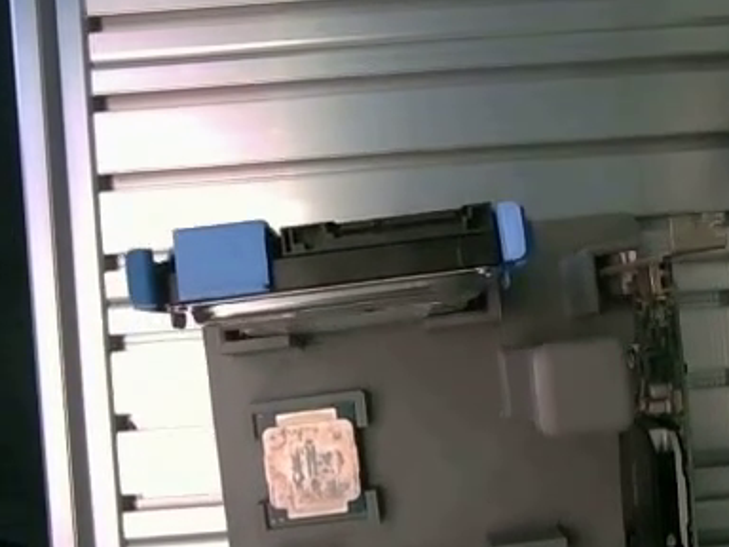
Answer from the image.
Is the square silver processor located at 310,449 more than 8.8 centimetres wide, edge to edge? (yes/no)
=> No
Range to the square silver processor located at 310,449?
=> Roughly 34.8 centimetres
